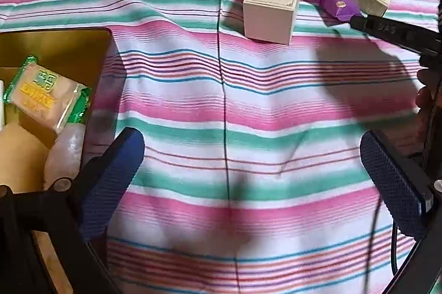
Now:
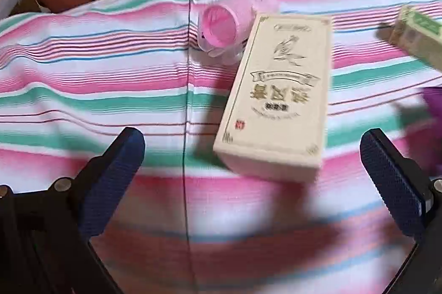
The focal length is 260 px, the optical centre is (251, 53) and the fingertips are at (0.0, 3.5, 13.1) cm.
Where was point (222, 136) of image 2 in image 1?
out of view
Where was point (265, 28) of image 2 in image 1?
out of view
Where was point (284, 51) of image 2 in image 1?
out of view
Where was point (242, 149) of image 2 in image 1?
[257, 2]
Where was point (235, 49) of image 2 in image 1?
out of view
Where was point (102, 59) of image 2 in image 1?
out of view
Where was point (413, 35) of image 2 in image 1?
out of view
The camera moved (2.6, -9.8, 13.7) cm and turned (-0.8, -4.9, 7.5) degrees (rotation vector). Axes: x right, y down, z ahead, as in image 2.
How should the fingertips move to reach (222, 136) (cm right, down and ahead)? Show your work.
In image 1: out of view, so can't triangulate
Depth by eye ~ 12.1 cm
Right of the camera = (x - centre x) * depth / focal length = (222 - 251) * 12.1 / 260 = -1.3 cm
Down from the camera = (y - centre y) * depth / focal length = (136 - 53) * 12.1 / 260 = 3.9 cm
From the fingertips = (right, down, depth) - fingertips = (-1.3, 3.9, 12.1) - (0.0, 3.5, 13.1) = (-1.3, 0.4, -1.0) cm
Between the fingers? yes
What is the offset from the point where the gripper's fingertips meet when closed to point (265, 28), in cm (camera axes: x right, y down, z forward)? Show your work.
In image 1: out of view, so can't triangulate
Depth by eye ~ 15.9 cm
Right of the camera = (x - centre x) * depth / focal length = (265 - 251) * 15.9 / 260 = 0.9 cm
Down from the camera = (y - centre y) * depth / focal length = (28 - 53) * 15.9 / 260 = -1.5 cm
From the fingertips = (right, down, depth) - fingertips = (0.9, -1.5, 15.9) - (0.0, 3.5, 13.1) = (0.9, -5.0, 2.8) cm
Between the fingers? no
